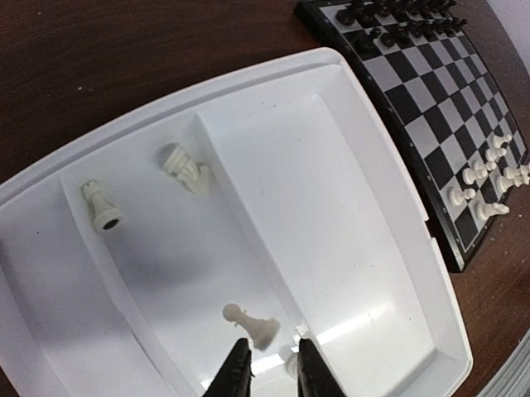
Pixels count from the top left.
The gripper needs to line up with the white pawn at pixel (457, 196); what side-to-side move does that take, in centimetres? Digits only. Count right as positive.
15.8

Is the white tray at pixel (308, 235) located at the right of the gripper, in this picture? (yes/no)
Yes

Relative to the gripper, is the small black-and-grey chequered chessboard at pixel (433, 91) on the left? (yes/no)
No

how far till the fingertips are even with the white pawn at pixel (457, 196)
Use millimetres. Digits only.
130

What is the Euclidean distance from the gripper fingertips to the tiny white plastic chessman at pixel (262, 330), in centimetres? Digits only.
6.8

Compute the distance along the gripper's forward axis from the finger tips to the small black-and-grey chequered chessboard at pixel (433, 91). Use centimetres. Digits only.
19.4

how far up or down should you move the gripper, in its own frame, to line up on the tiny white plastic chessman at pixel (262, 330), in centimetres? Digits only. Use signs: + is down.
4.6

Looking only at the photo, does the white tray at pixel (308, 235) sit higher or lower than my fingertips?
Higher

